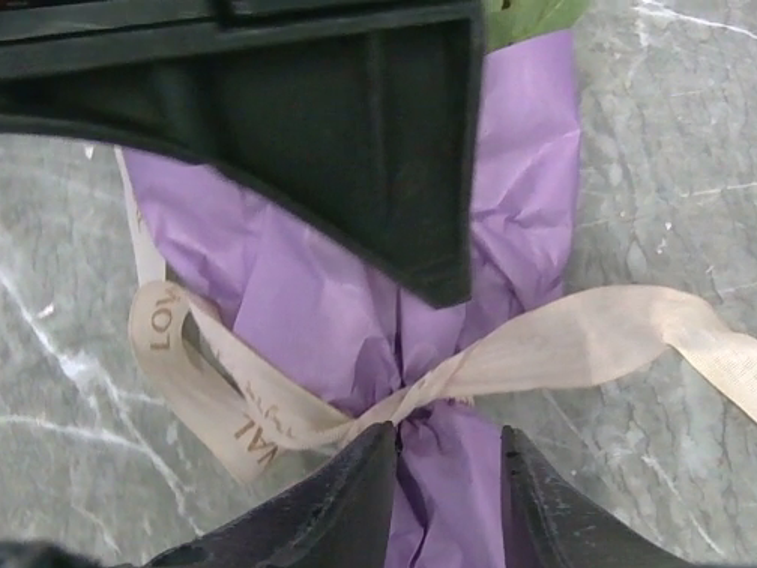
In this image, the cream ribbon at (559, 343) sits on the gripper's right.
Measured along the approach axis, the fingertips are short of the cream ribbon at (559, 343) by 4.5 cm.
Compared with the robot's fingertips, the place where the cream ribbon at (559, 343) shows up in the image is higher.
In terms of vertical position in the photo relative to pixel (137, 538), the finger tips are further up.
